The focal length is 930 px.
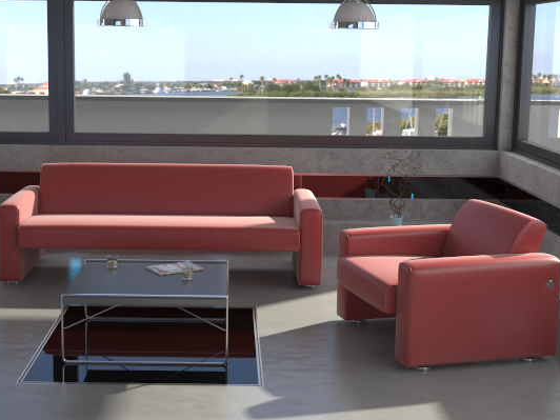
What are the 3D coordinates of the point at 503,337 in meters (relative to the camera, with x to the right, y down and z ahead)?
(1.37, 0.78, 5.83)

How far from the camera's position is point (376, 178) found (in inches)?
357

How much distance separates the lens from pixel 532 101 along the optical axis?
343 inches

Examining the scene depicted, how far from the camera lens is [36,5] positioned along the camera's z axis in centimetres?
875

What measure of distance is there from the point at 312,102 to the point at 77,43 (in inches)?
91.8

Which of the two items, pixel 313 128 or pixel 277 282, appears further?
pixel 313 128

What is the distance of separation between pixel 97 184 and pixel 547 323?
4.02 meters

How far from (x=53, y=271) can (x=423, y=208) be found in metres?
3.58

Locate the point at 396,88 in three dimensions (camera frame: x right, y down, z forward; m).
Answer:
(1.12, -1.17, 9.08)

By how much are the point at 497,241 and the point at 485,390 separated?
108 cm

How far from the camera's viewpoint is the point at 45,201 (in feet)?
26.4

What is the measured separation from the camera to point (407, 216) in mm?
9144

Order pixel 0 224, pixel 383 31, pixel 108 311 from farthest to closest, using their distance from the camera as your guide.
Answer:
1. pixel 383 31
2. pixel 0 224
3. pixel 108 311

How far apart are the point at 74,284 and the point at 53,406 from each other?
1.06 metres

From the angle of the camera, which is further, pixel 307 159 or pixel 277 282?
pixel 307 159

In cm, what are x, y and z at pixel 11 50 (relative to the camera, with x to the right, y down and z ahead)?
(-259, -154, 881)

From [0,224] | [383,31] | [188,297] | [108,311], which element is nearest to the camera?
[188,297]

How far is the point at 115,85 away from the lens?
29.3 feet

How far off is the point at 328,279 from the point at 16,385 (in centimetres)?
327

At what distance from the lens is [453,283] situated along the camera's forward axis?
223 inches

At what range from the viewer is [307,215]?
293 inches

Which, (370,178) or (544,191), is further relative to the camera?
(370,178)

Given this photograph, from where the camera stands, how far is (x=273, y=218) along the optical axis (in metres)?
7.87
